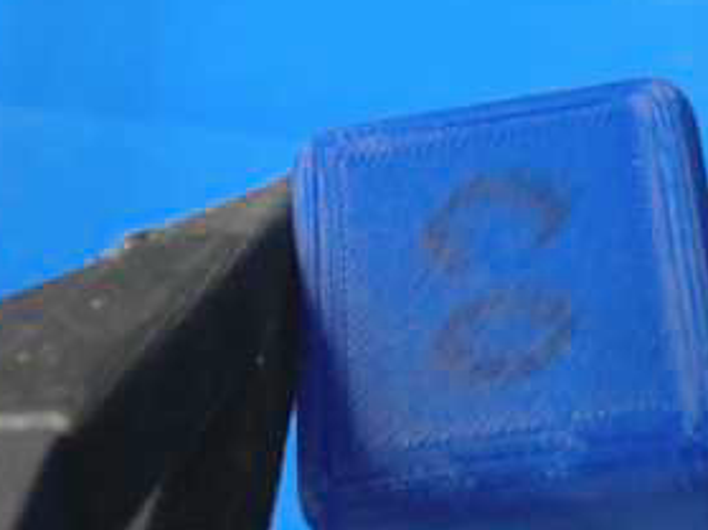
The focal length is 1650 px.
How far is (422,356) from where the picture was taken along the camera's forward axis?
131mm

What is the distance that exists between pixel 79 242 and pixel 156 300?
42.1 centimetres

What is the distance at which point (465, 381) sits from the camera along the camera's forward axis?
129mm

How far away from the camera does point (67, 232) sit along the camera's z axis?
0.533 metres

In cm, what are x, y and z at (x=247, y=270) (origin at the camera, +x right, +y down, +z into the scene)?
(-0.8, 0.0, 13.2)

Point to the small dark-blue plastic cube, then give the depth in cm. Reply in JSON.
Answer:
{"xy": [521, 343], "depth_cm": 13.0}

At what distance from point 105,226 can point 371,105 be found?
0.100 metres

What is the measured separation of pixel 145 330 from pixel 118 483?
11mm

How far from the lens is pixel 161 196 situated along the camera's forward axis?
1.780ft

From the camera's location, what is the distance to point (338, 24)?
58.9 cm

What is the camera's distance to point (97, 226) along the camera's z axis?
0.535 meters

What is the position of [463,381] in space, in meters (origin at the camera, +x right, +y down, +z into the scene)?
(0.008, 0.009, 0.129)

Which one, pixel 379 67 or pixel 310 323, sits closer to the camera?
pixel 310 323

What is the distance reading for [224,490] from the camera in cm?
13.3

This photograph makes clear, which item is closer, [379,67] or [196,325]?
[196,325]

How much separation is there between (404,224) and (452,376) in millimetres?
14

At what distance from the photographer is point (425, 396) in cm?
12.9
